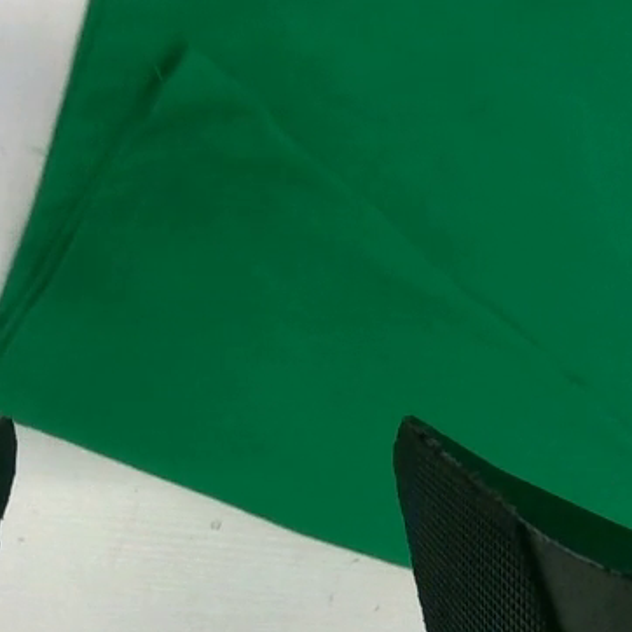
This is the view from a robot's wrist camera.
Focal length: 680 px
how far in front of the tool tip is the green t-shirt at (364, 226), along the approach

3.9 in.

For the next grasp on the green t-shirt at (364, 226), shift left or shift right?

Right.

